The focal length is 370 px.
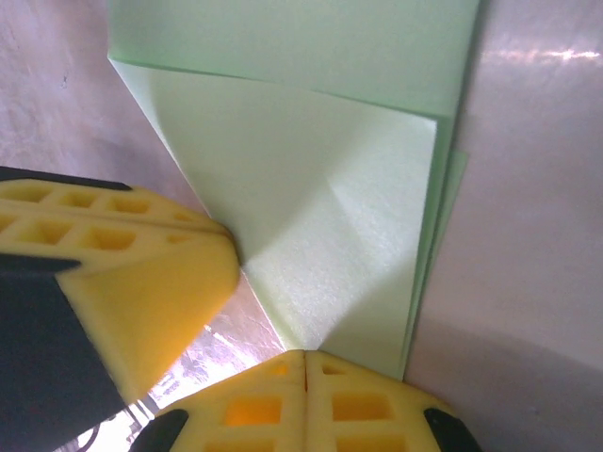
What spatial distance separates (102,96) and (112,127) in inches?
0.42

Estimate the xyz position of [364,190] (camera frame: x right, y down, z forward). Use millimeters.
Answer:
(11, -7, 64)

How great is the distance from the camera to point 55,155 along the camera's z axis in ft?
0.637

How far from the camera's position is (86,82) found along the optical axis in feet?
0.436

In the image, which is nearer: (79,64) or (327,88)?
(327,88)

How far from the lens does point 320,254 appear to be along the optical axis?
77mm

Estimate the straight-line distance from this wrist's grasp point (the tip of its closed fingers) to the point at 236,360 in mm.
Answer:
38

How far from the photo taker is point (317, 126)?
6.6 centimetres

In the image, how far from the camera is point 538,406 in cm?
5.6

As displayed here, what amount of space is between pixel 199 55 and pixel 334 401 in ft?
0.255

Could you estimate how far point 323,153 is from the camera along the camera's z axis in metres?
0.067

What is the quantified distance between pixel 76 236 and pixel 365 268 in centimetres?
6.0

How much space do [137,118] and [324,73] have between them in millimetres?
77

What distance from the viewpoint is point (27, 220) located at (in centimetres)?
7.8

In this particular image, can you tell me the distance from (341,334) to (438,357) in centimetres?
2.2

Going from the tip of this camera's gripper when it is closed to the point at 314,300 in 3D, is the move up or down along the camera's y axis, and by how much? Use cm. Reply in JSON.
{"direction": "up", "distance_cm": 1.9}

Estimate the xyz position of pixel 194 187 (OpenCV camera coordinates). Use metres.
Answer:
(-0.030, -0.012, 0.104)

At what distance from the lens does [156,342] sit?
8.0cm

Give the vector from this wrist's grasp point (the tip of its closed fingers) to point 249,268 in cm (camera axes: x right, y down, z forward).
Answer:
(-1.4, -2.5, 0.4)

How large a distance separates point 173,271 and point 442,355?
56mm

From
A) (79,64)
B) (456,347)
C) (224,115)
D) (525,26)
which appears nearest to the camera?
(525,26)

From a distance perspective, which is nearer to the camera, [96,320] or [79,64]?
[96,320]

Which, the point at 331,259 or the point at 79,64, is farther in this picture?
the point at 79,64

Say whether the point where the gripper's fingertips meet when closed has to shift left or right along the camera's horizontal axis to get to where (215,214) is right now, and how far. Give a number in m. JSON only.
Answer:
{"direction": "left", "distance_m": 0.024}

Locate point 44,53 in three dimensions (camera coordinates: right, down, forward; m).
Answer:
(-0.107, -0.073, 0.152)

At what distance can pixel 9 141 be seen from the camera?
0.859 ft

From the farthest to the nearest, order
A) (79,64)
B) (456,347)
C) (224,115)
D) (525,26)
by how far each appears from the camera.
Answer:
1. (79,64)
2. (224,115)
3. (456,347)
4. (525,26)
